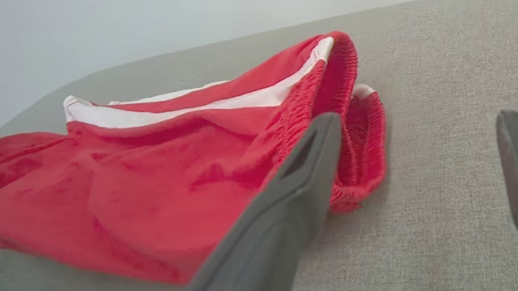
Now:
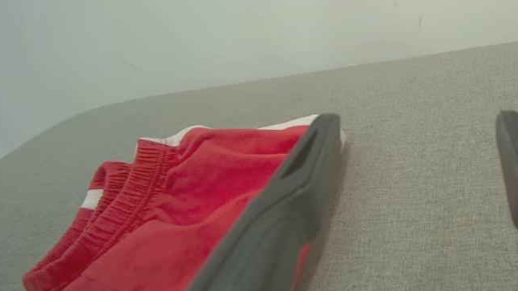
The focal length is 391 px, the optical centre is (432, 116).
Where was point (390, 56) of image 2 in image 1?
[380, 6]
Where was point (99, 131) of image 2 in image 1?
[93, 92]
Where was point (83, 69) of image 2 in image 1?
[71, 38]
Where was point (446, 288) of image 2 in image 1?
[445, 196]
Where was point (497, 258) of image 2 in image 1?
[494, 166]
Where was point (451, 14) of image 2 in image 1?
out of view
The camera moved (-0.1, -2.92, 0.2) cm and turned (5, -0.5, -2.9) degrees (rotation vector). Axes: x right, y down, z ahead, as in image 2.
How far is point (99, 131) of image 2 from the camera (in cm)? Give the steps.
Same point in image 1: (93, 92)
Lens distortion: too large to triangulate
Depth ≈ 47.1 cm
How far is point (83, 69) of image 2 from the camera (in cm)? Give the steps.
Same point in image 1: (71, 38)
Lens distortion: too large to triangulate
Depth ≈ 76.3 cm
